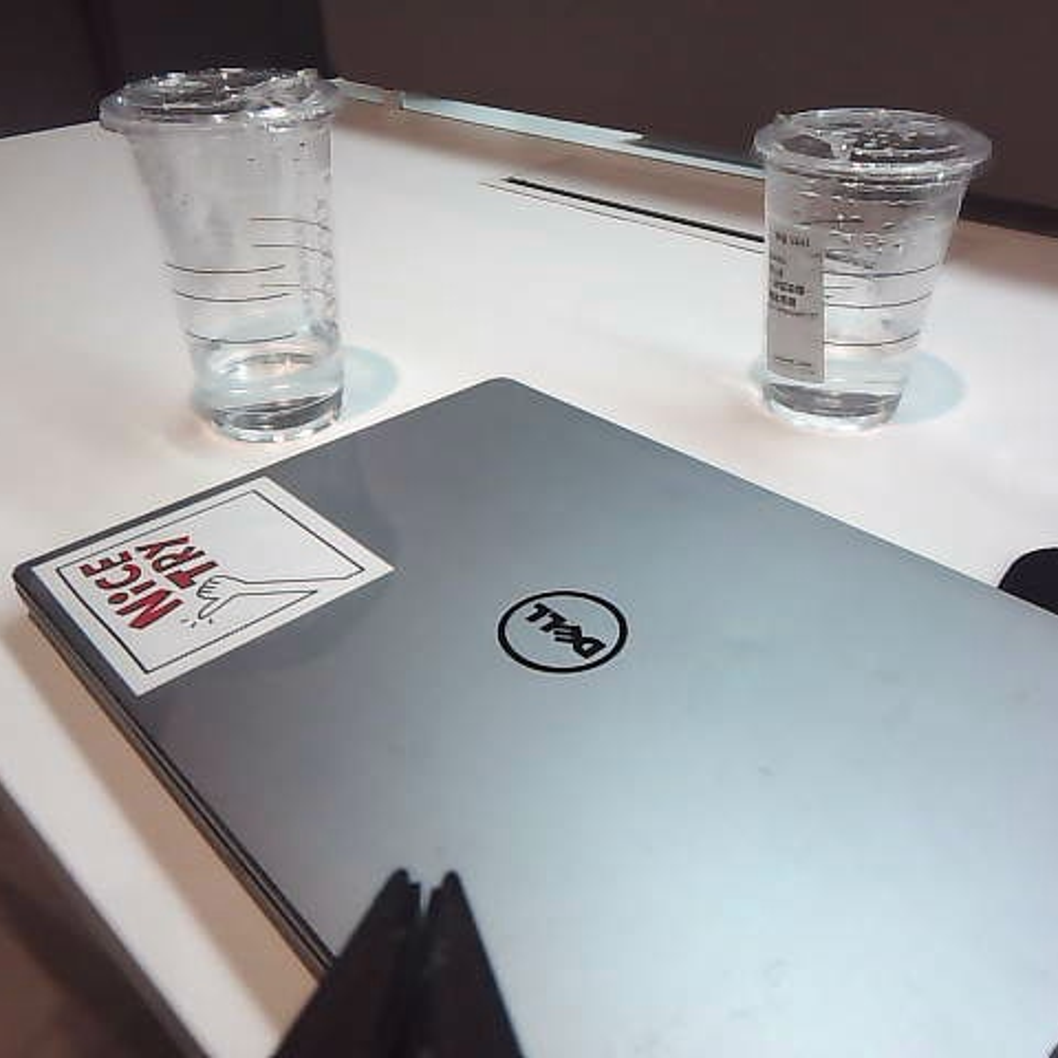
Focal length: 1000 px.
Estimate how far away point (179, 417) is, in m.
0.481
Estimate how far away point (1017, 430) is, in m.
0.452
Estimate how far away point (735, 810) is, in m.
0.245
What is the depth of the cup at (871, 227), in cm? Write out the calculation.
Real size ≈ 13.4 cm
Edges: (871, 109), (871, 424)
Apparent size = 424 - 109 = 315 px
Depth = focal length · real size / apparent size = 1000 · 13.4 / 315 = 42.5 cm
